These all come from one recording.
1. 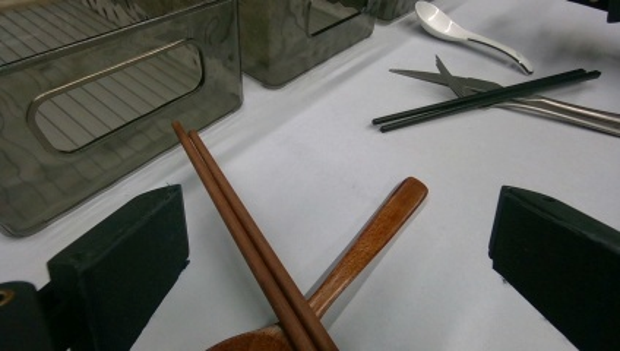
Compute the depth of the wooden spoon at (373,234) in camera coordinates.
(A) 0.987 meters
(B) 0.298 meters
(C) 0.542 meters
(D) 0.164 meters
(D)
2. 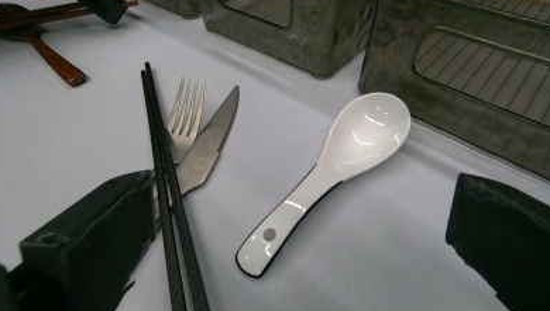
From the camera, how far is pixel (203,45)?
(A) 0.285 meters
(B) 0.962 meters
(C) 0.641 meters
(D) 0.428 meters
(A)
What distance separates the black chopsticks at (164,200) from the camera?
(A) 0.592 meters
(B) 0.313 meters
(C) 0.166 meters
(C)
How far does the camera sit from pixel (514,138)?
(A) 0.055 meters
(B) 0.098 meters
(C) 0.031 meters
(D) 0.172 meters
(D)
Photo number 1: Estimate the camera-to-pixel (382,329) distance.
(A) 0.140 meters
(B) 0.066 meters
(A)
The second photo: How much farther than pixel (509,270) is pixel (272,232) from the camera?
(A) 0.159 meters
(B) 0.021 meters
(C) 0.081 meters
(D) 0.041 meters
(C)
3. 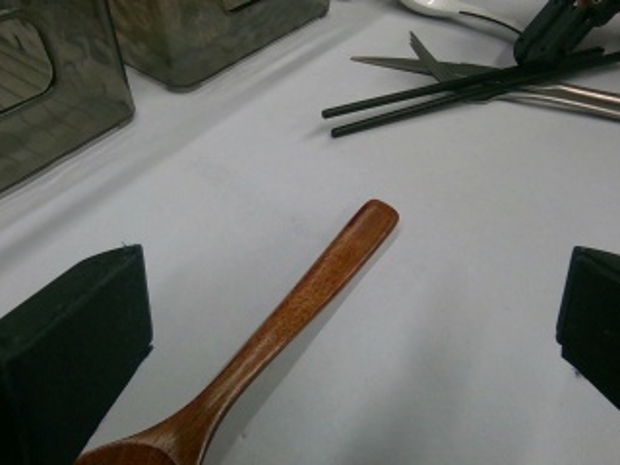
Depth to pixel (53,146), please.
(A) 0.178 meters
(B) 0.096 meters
(A)
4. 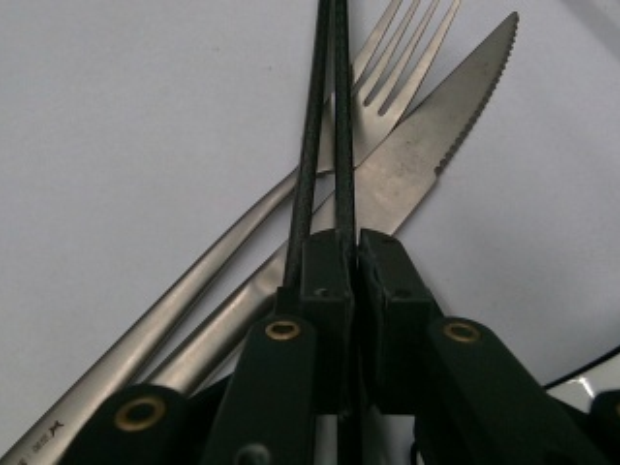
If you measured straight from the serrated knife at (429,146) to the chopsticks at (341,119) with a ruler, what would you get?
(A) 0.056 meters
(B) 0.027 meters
(B)
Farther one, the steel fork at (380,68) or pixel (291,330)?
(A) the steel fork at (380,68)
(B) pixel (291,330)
(A)
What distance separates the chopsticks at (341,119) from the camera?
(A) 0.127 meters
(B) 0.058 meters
(A)
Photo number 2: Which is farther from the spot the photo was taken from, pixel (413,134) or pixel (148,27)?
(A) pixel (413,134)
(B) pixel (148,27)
(B)
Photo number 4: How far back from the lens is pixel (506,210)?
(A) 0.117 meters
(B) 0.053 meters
(A)
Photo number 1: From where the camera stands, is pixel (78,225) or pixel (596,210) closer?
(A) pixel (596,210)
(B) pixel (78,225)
(B)
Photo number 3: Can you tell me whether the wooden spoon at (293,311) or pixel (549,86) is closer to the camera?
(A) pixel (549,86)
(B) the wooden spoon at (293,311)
(B)
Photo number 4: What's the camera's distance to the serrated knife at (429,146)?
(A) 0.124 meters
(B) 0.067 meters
(A)
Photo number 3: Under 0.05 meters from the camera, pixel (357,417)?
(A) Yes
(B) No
(B)
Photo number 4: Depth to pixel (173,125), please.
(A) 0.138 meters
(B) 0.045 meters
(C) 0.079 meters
(A)
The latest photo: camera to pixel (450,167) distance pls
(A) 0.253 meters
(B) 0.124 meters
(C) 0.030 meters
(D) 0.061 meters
(B)
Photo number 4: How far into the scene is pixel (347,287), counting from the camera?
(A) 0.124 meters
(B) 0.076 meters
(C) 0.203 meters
(B)
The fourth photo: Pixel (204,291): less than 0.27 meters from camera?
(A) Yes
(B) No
(A)
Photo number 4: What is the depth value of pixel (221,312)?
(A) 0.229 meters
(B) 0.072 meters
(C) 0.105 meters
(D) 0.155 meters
(C)
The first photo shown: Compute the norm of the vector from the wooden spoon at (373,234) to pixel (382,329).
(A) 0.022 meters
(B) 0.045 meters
(B)
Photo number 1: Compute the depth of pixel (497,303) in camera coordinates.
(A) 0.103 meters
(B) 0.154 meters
(B)
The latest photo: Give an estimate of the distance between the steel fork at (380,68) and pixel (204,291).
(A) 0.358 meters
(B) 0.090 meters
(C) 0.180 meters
(B)
